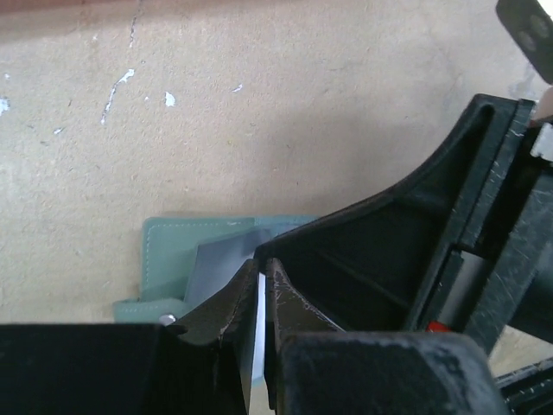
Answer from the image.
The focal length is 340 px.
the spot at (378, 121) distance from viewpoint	21.8 cm
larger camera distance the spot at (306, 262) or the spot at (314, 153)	the spot at (314, 153)
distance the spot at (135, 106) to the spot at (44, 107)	3.9 cm
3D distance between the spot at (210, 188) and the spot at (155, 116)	4.6 cm
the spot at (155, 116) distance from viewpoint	16.9 cm
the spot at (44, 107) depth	15.1 cm
